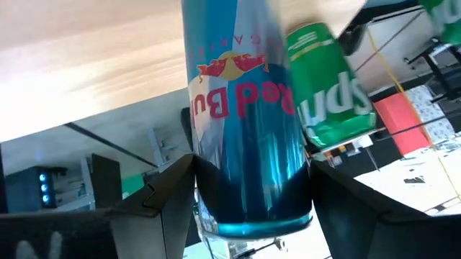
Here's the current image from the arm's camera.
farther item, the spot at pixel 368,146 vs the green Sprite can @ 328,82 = spot at pixel 368,146
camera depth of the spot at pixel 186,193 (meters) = 0.08
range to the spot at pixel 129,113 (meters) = 2.18
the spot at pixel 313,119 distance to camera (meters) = 0.22
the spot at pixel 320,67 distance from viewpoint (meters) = 0.21
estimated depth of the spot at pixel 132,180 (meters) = 3.69
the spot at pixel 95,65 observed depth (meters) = 0.18
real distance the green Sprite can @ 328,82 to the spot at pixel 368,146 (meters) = 3.75
